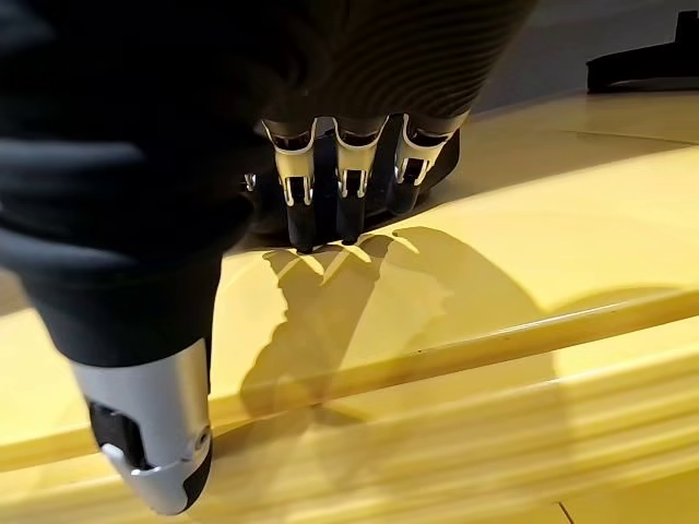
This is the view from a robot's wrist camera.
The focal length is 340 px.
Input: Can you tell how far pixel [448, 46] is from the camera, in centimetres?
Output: 6.7 centimetres
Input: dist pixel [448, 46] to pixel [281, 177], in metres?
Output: 0.097 metres
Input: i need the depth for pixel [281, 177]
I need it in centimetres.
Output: 15.3 centimetres
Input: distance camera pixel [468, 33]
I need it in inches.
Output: 2.5 inches
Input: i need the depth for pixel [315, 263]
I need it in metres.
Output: 0.171 metres
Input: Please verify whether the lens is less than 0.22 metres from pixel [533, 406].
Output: yes
